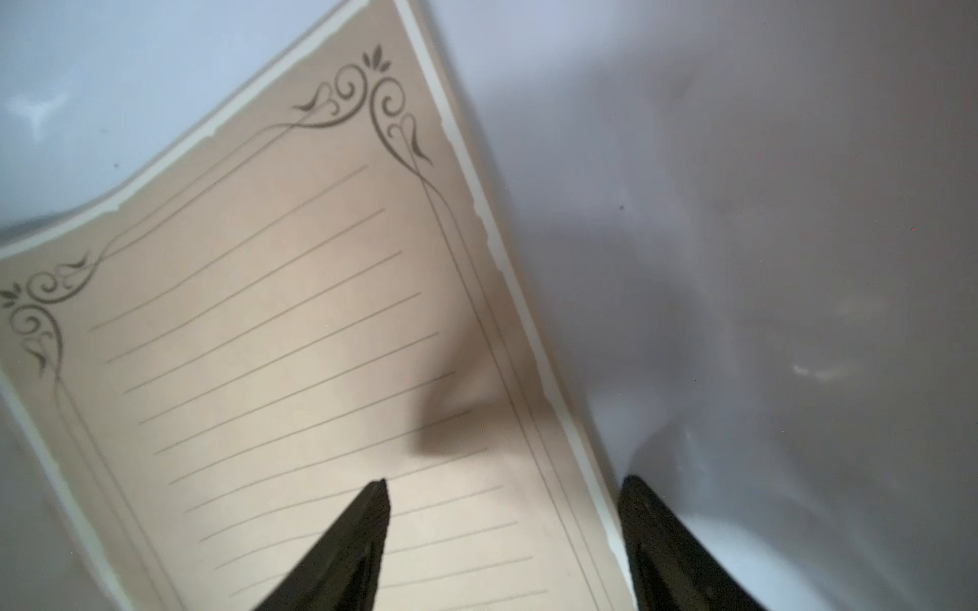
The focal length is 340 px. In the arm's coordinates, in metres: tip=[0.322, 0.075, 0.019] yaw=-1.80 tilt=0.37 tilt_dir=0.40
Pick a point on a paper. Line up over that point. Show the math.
Paper: at (266, 342)
Where the gripper would land: (501, 483)
Offset right in the image ≈ -0.079 m
Offset up in the image ≈ 0.035 m
Image right, in the arm's axes = (cos(yaw), sin(yaw)) = (cos(-1.80), sin(-1.80)) = (-0.227, -0.974)
Image up, in the arm's axes = (-sin(yaw), cos(yaw)) = (0.974, -0.227)
Move = offset right * image right + offset up * image up = -0.079 * (-0.227, -0.974) + 0.035 * (0.974, -0.227) = (0.052, 0.069) m
Goal = tip + move = (0.322, 0.075) + (0.052, 0.069) = (0.374, 0.144) m
Distance to move = sqrt(0.052^2 + 0.069^2) = 0.086 m
Lined up to begin with (within 0.02 m)? 0.086 >= 0.02, so no
